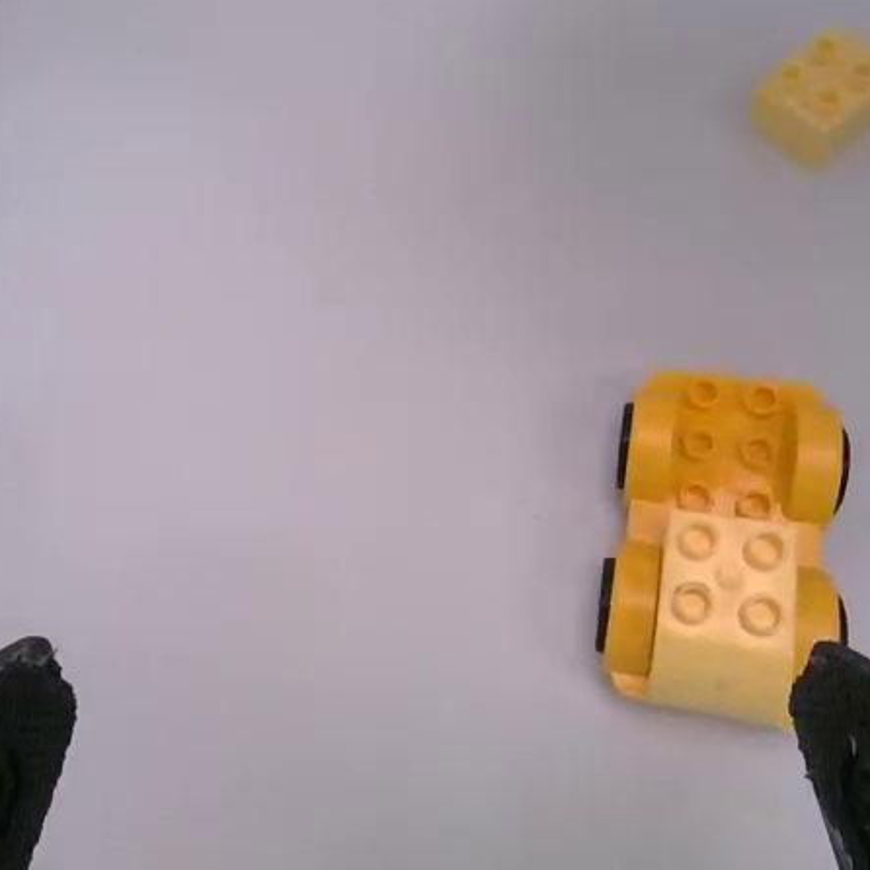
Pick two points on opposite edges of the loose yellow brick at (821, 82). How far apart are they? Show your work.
True size: about 3.6 cm
Endpoints: (796, 53), (863, 132)
Size in pixels = sqrt((863 - 796)^2 + (132 - 53)^2) = 104 px
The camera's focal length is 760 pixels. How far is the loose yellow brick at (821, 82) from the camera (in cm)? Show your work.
Depth = focal length * true size / size in pixels = 760 * 3.6 / 104 = 26.3 cm
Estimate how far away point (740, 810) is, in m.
0.20
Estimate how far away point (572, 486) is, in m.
0.24
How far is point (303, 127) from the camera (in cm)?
32.7
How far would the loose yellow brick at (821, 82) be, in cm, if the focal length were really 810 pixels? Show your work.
Depth = focal length * true size / size in pixels = 810 * 3.6 / 104 = 28.0 cm
